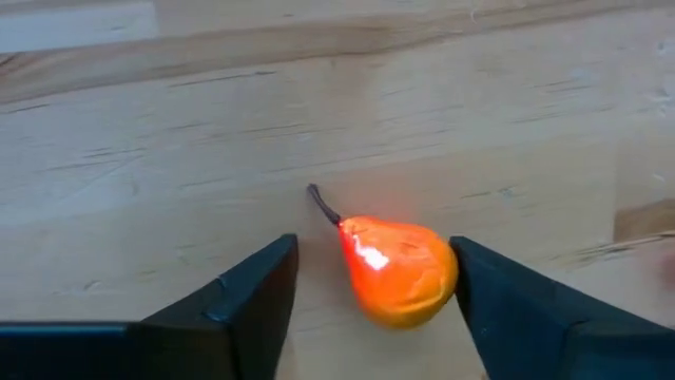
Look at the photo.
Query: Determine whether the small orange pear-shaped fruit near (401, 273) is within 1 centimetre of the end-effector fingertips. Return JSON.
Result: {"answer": false}
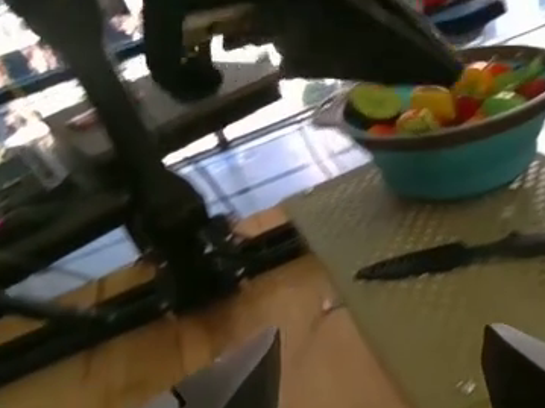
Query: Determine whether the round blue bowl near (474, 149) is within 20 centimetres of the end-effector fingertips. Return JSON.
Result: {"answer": false}
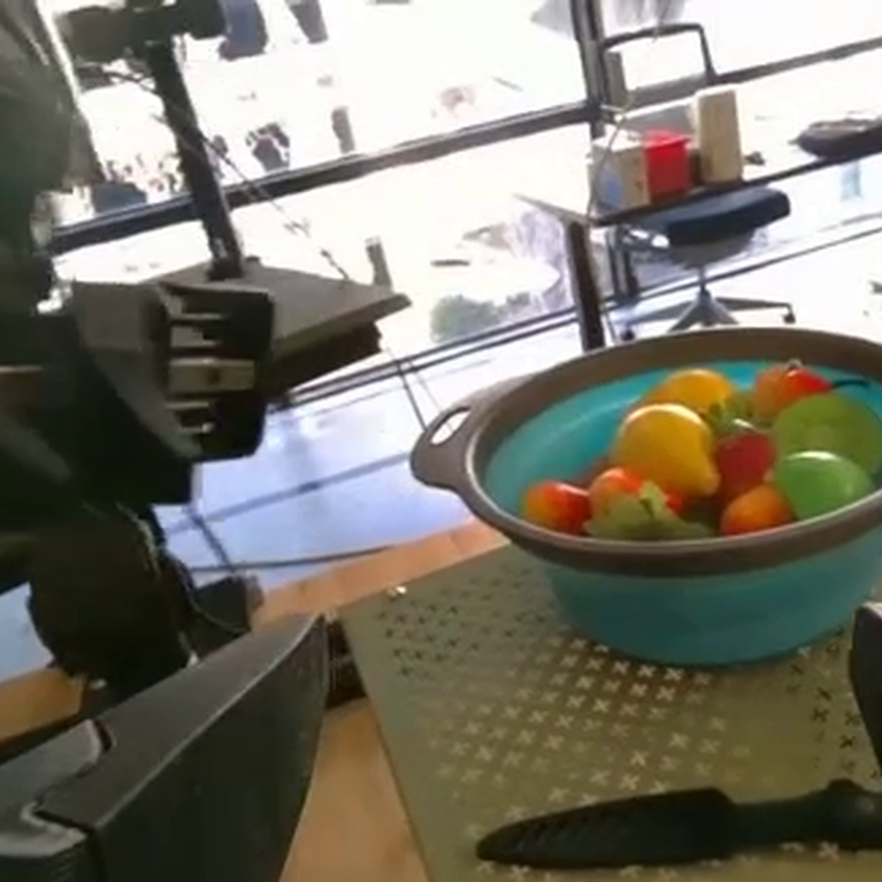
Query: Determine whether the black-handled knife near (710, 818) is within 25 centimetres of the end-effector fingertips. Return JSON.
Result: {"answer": true}
